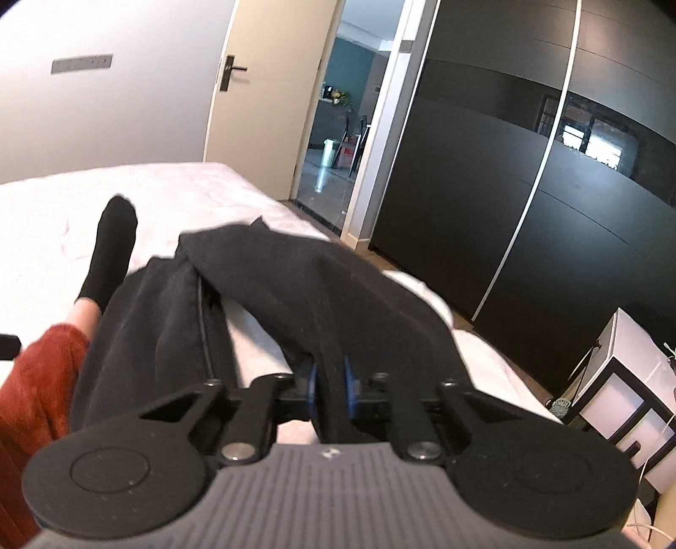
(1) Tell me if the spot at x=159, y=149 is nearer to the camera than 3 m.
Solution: Yes
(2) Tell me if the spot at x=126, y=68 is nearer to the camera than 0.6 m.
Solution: No
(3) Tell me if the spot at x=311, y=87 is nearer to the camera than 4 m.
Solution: Yes
